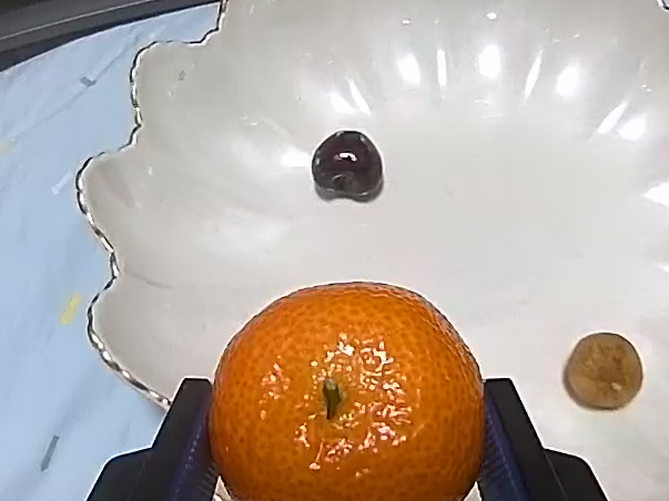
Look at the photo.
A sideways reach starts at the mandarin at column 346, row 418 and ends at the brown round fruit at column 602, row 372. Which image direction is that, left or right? right
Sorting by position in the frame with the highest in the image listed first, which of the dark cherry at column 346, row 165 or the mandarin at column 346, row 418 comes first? the dark cherry
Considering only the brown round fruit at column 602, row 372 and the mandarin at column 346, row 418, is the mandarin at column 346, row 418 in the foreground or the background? the foreground
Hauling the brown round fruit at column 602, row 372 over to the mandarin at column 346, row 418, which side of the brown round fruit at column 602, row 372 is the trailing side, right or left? right
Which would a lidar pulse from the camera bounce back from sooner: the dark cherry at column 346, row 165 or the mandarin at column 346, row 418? the mandarin
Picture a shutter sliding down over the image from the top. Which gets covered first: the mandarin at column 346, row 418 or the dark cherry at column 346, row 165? the dark cherry
